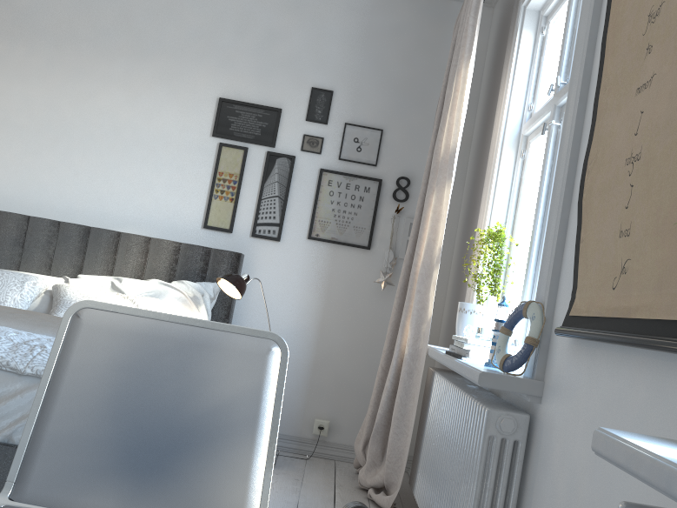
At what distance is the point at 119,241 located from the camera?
14.1 feet

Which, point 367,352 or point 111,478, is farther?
point 367,352

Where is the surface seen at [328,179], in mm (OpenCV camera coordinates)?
(-59, -430, 4459)

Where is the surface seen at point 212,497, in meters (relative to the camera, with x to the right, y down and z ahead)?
(-0.22, 0.42, 1.35)

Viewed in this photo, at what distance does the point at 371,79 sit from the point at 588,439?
124 inches

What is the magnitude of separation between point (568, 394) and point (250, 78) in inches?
123

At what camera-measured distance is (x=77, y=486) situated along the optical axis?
1.35 m

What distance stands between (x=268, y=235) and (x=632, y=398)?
3103 mm

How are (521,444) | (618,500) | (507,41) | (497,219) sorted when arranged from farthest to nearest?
(507,41) > (497,219) > (521,444) > (618,500)

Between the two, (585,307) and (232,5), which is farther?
(232,5)

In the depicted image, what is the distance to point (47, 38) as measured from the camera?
4.52 meters

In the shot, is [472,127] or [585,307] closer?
[585,307]

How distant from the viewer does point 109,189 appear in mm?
4463

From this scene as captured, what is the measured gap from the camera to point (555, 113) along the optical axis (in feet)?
9.52

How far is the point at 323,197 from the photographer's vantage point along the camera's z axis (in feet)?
14.6

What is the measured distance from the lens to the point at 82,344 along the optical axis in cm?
142

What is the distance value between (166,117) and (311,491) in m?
2.27

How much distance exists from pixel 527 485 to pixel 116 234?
2862 mm

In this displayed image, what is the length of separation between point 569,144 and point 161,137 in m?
2.83

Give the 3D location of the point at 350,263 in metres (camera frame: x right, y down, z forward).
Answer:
(0.07, 0.05, 4.44)

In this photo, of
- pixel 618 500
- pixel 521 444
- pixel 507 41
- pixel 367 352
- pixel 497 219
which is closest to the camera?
pixel 618 500

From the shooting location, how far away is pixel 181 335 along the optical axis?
1436 millimetres

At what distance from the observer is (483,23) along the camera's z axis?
453 cm
